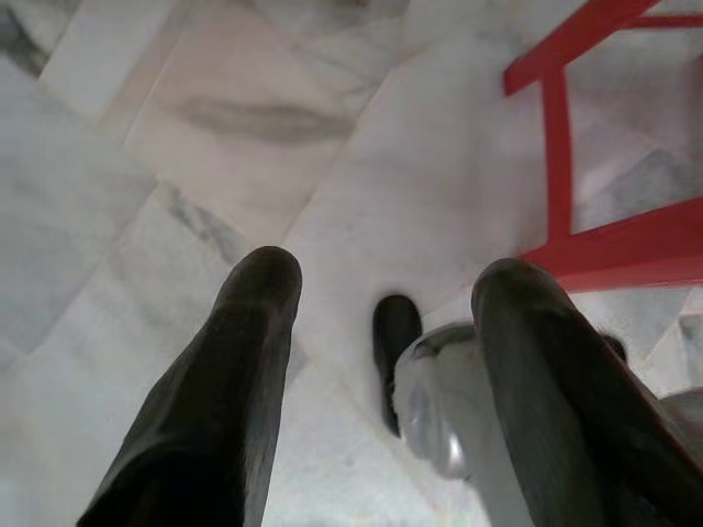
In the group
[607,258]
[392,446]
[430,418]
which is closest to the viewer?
[430,418]

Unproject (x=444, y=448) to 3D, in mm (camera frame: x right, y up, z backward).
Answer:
(58, -117, -278)

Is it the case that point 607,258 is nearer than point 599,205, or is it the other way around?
point 607,258

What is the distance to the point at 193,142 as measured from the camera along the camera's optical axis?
66.7 cm

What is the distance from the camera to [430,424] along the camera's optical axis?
0.302 meters

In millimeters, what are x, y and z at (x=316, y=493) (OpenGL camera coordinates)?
(-50, -338, -644)

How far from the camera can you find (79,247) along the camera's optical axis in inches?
26.21

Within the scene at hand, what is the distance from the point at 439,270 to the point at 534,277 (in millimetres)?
571

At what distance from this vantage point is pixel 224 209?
2.173 feet

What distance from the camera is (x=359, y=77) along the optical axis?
66.8cm

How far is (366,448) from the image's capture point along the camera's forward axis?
2.116 ft

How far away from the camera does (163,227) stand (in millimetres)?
664

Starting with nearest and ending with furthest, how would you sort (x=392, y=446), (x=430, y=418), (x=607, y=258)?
1. (x=430, y=418)
2. (x=607, y=258)
3. (x=392, y=446)

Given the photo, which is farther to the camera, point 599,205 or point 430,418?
point 599,205

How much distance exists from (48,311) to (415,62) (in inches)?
26.00

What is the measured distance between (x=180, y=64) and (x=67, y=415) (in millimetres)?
550

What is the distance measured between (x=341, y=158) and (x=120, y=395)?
1.568ft

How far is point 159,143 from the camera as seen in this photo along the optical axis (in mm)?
669

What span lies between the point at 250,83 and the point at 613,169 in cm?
55.5

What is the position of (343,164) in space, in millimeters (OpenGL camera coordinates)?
(-12, 142, -662)

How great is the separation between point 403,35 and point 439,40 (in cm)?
5.5

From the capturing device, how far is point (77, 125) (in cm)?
67.3

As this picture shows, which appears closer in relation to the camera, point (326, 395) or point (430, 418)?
point (430, 418)
